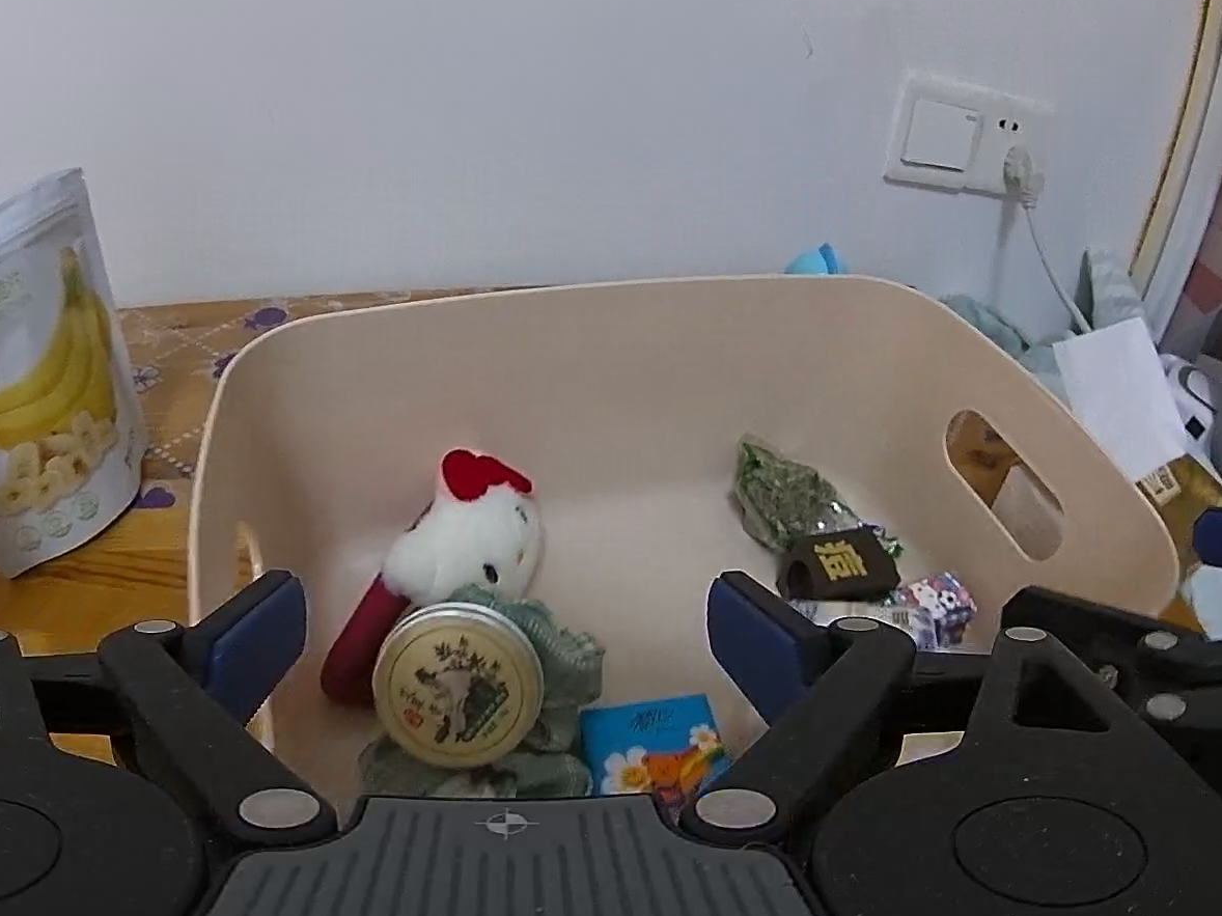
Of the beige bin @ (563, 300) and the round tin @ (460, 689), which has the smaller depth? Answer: The round tin.
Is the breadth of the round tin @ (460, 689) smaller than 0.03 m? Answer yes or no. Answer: No.
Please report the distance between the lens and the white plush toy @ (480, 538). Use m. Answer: 0.275 m.
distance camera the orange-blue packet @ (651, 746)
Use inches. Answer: 9.2 in.
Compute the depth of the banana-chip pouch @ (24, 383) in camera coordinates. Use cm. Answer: 27.8 cm.
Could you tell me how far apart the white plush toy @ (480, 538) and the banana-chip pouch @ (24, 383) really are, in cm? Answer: 20.0 cm.
